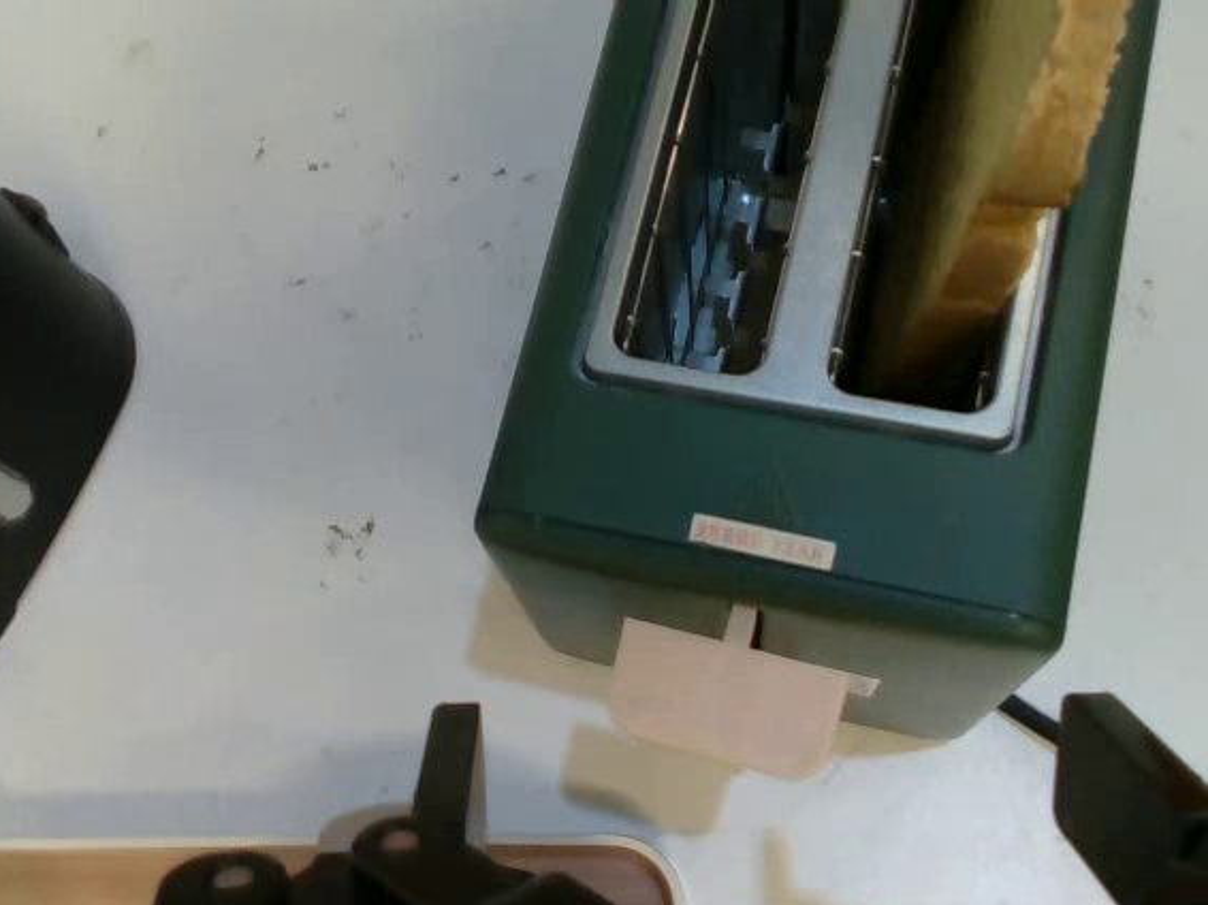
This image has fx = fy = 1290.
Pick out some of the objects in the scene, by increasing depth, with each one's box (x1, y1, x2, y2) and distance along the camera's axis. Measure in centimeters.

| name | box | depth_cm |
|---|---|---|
| bread slice | [862, 0, 1131, 401] | 25.2 |
| green toaster | [476, 0, 1157, 739] | 28.0 |

